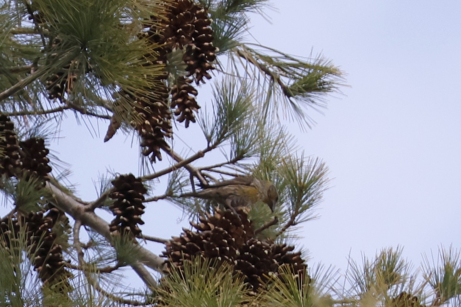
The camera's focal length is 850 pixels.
The straight-line distance between the bird @ (239, 192) and the pine branch @ (100, 226) is 22 cm.
In the real world, the longest dimension of the bird @ (239, 192) is about 15 cm.
The width of the bird @ (239, 192) is 5 cm.
The bird @ (239, 192) has a depth from the camera of 132 cm.
